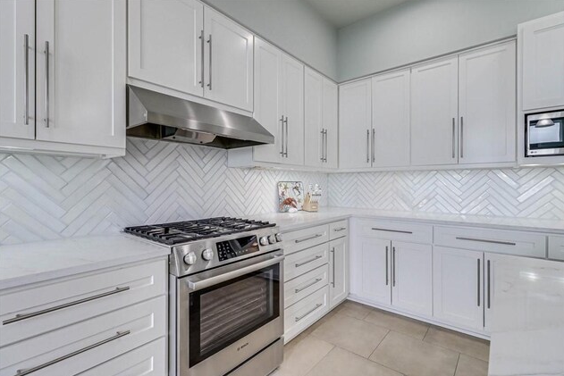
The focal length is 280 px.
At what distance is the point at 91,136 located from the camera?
140 cm

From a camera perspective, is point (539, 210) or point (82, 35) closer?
point (82, 35)

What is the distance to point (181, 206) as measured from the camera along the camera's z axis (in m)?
2.14

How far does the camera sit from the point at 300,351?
2.15 m

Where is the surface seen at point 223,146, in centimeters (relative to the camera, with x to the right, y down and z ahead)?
(-50, -35, 240)

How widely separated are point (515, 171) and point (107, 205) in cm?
335

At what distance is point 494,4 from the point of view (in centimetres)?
246

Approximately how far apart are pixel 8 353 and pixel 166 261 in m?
0.59

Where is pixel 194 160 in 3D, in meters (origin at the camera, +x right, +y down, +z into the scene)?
(-0.69, -0.22, 2.22)

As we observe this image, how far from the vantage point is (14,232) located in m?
1.44

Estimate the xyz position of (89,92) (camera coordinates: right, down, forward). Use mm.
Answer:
(-950, -473, 1394)

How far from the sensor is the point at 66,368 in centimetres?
109

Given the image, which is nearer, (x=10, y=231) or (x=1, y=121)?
(x=1, y=121)

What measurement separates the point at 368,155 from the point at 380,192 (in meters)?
0.51

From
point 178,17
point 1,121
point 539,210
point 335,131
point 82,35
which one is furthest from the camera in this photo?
point 335,131

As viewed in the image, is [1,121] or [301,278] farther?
[301,278]

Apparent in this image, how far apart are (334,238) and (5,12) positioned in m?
2.56

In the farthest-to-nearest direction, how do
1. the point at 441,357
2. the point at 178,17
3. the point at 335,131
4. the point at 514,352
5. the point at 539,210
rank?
the point at 335,131 > the point at 539,210 > the point at 441,357 > the point at 178,17 > the point at 514,352

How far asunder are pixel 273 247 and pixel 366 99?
2.18m

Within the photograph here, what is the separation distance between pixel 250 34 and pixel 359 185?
7.09 feet

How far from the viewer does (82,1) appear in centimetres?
136

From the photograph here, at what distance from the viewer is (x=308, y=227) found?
2.35 m

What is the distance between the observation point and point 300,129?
110 inches
